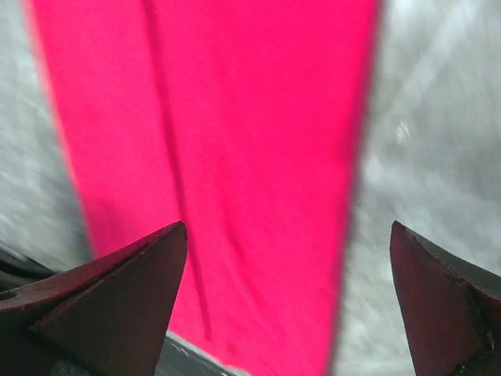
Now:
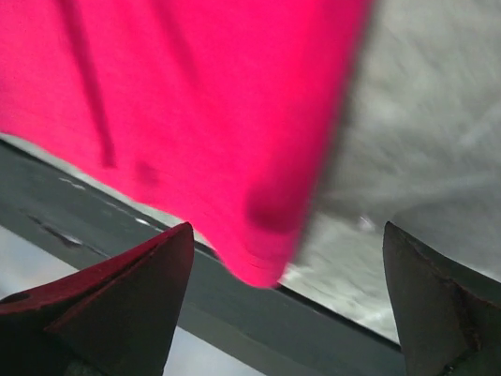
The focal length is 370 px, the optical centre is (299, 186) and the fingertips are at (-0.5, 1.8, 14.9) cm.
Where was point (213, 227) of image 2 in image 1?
out of view
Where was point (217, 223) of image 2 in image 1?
out of view
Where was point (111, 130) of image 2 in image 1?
[211, 321]
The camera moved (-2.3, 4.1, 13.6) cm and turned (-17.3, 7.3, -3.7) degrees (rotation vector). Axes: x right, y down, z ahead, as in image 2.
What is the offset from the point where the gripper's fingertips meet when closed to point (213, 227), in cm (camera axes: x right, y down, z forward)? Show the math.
Same point in image 1: out of view, so can't triangulate
Estimated depth ≈ 18.7 cm
Right of the camera = (x − centre x) × depth ÷ focal length = (213 − 299) × 18.7 ÷ 370 = -4.3 cm
Down from the camera = (y − centre y) × depth ÷ focal length = (227 − 186) × 18.7 ÷ 370 = 2.1 cm
Offset = (right, down, depth) − fingertips = (-4.3, 2.1, 18.7) − (-0.5, 1.8, 14.9) = (-3.8, 0.3, 3.8) cm
If I closed now, would that point be between the fingertips? no
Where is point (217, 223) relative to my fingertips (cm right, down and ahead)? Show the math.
Same point in image 1: out of view, so can't triangulate
Estimated depth ≈ 18.3 cm
Right of the camera = (x − centre x) × depth ÷ focal length = (217 − 299) × 18.3 ÷ 370 = -4.1 cm
Down from the camera = (y − centre y) × depth ÷ focal length = (223 − 186) × 18.3 ÷ 370 = 1.8 cm
Offset = (right, down, depth) − fingertips = (-4.1, 1.8, 18.3) − (-0.5, 1.8, 14.9) = (-3.6, 0.0, 3.4) cm
If I closed now, would that point be between the fingertips? no
